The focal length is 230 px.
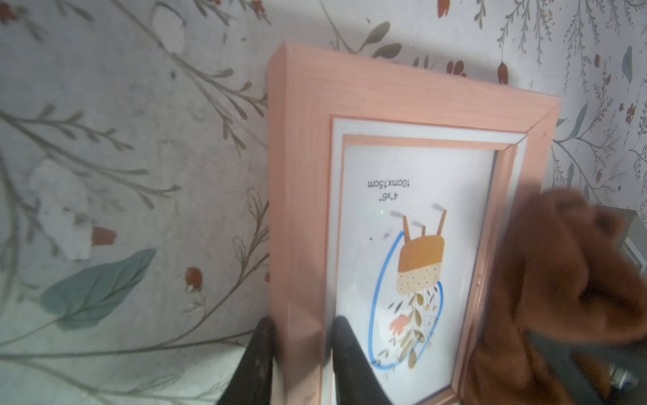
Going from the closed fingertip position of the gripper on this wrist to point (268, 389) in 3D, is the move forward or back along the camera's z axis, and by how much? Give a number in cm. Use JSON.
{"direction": "back", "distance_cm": 2.7}

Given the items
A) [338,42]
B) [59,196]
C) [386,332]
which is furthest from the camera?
[386,332]

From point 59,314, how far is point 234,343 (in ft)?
0.174

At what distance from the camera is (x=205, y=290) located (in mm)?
80

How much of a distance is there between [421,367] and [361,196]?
0.336 feet

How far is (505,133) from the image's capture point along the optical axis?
0.353 feet

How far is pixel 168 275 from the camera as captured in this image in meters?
0.075

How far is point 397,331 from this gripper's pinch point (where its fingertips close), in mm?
47

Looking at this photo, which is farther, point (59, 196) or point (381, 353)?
point (381, 353)

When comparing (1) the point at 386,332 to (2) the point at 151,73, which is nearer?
(2) the point at 151,73

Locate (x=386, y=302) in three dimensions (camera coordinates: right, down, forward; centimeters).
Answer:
(3.6, 4.4, 10.4)

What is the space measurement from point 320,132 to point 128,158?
0.057 meters

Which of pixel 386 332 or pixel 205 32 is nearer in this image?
pixel 205 32

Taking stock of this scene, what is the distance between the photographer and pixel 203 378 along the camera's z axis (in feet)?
0.277

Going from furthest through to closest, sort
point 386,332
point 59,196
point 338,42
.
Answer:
point 386,332 > point 338,42 > point 59,196

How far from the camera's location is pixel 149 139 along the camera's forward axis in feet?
0.217

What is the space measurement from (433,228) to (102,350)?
0.136 m

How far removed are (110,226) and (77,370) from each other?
0.045 m

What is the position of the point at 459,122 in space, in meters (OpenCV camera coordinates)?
(0.063, -0.031, 0.094)

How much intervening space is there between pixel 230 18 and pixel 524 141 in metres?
0.143

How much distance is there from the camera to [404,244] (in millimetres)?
104

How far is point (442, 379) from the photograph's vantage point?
5.44 inches

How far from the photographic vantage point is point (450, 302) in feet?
0.415

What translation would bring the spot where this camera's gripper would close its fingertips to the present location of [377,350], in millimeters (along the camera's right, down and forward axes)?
(33, 16, 12)

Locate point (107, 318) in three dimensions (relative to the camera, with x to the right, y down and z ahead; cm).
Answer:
(-6.3, 3.5, 7.1)

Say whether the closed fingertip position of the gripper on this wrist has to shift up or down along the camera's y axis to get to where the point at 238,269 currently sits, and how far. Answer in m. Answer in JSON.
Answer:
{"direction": "up", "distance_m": 0.027}

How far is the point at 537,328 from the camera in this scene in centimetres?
11.3
